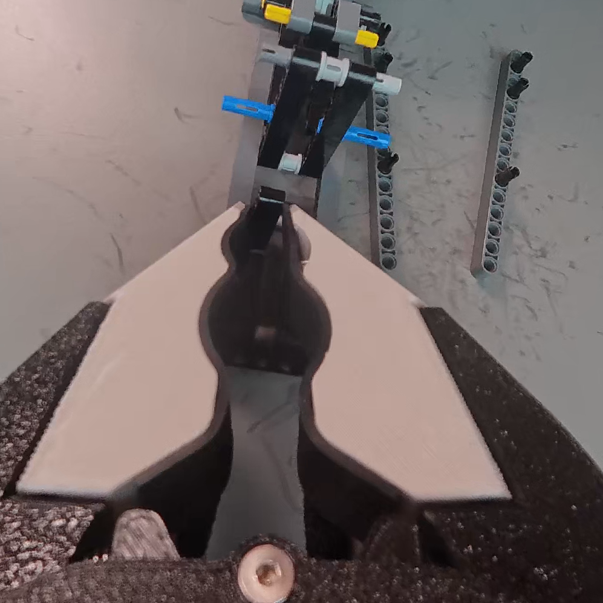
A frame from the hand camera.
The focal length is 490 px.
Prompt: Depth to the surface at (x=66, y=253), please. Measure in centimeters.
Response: I'd estimate 15.8 cm.

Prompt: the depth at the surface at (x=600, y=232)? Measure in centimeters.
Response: Somewhere near 22.5 cm.

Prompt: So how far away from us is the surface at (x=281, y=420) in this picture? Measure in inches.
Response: It's roughly 6.5 in from the lens.

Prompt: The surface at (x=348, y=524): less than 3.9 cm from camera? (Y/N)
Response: N

